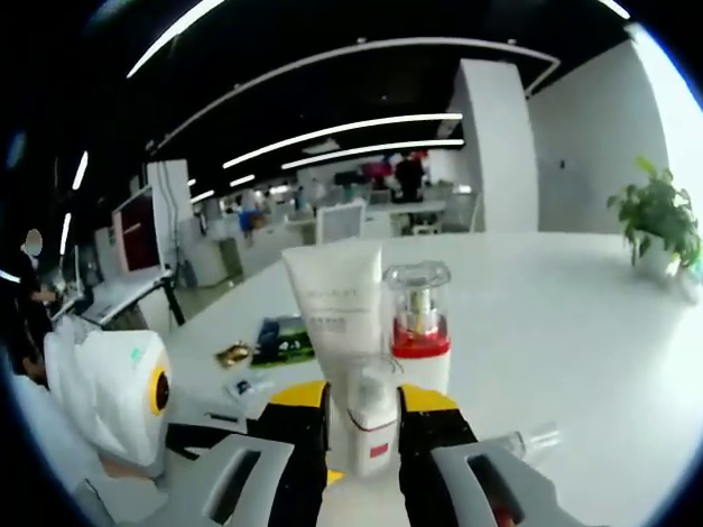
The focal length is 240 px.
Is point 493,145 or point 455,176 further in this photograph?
point 455,176

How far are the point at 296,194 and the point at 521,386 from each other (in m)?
3.829

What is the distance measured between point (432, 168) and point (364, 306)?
390.3 centimetres

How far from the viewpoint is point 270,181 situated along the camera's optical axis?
12.675 ft

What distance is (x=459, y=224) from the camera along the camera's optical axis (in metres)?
1.934

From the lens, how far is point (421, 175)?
11.381ft

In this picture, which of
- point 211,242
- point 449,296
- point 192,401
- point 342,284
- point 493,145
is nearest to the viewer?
point 342,284

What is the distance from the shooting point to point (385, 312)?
137mm

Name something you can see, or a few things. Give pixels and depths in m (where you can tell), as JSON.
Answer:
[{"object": "small bottle", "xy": [372, 427]}, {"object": "tube", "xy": [335, 302], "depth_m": 0.139}]

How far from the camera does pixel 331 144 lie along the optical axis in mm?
3636

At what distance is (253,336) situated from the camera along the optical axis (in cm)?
40.6

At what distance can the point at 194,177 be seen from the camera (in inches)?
143.58

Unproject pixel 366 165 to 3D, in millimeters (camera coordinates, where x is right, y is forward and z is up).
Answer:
(223, 3663, 1605)

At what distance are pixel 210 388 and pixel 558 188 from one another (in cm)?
342.3

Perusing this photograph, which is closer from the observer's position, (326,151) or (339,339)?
(339,339)

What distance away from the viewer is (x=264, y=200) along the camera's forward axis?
3.328 m

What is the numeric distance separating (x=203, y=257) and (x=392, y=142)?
11.149 ft

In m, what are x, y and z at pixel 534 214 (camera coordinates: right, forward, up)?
(2.126, 2.159, 0.608)
